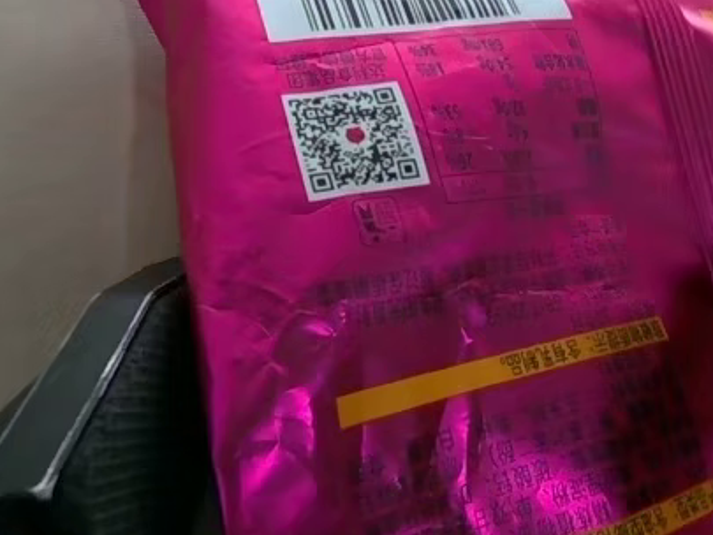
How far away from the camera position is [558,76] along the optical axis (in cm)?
9.7

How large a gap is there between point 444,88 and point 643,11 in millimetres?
42

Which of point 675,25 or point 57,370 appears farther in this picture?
point 675,25

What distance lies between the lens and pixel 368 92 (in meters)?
0.09

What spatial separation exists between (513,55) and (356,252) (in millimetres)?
38

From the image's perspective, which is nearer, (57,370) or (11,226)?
(57,370)

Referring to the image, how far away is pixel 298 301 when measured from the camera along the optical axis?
80 millimetres

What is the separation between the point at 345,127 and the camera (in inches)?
3.43

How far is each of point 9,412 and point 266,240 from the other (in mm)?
30

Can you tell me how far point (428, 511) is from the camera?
7.9 cm

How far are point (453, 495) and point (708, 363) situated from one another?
0.139 ft

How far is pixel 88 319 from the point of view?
77 millimetres

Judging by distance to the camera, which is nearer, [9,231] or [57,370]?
[57,370]

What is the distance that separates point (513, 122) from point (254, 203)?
0.122 ft

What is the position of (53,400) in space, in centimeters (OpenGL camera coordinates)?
(-2.7, -1.2, -6.6)

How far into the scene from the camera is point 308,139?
0.09 meters

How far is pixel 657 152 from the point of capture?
101mm

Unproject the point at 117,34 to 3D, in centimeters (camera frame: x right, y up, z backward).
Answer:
(-3.9, 3.8, -11.5)

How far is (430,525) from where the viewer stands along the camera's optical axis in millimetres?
78

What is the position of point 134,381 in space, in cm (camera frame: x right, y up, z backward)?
(-2.2, -1.1, -7.2)
